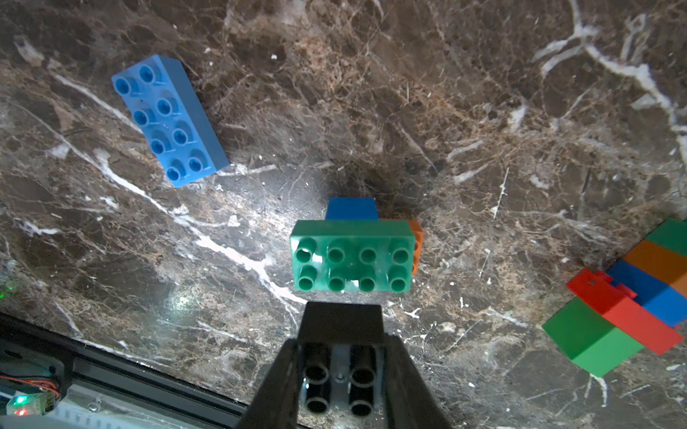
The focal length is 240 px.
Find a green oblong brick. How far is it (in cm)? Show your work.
Pixel: (352, 260)
Edges: (291, 254), (414, 256)
Apparent size = sqrt((414 - 291)^2 + (256 - 254)^2) = 123 px
Real size ≈ 6.2 cm
Distance from the camera = focal length * real size / apparent size = 240 * 6.2 / 123 = 12.1 cm
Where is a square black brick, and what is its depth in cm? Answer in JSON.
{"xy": [340, 323], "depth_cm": 9.1}
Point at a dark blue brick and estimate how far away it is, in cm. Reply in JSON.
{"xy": [352, 209], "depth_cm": 15.5}
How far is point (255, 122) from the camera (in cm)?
15.8
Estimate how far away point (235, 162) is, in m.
0.168
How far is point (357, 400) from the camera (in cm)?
8.6
